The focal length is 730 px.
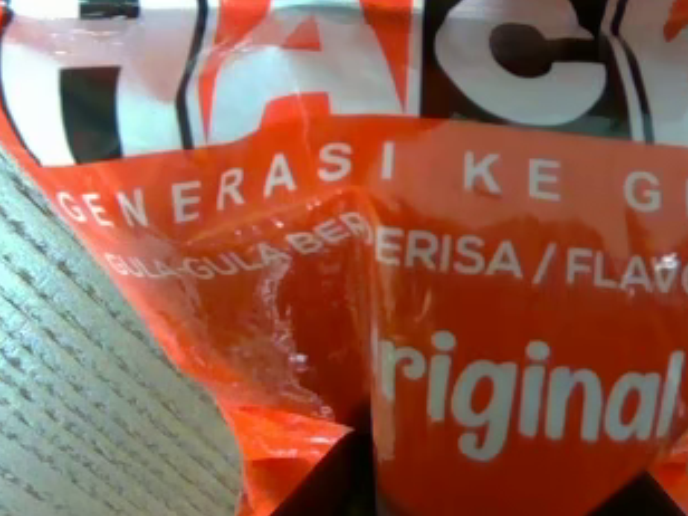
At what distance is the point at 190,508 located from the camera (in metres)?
0.126

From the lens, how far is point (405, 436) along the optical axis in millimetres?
61

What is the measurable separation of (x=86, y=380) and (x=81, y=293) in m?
0.015

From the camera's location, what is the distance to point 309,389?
0.241 feet

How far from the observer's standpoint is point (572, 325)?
0.184ft

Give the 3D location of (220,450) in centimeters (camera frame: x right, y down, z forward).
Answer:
(-1.9, 3.0, 12.0)

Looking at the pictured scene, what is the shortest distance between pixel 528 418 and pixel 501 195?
18mm

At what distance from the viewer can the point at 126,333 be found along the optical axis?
10.8 cm

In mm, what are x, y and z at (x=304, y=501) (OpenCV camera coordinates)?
(-3, 24, 75)

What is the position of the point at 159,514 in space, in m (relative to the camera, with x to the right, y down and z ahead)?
(-0.029, 0.041, 0.126)

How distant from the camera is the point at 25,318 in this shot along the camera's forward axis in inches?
4.15

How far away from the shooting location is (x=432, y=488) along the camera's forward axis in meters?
0.062

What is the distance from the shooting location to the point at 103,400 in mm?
113

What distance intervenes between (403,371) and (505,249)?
0.013 metres

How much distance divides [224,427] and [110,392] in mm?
17

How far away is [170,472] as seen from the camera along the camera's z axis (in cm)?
12.2

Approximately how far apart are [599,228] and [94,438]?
8.8cm
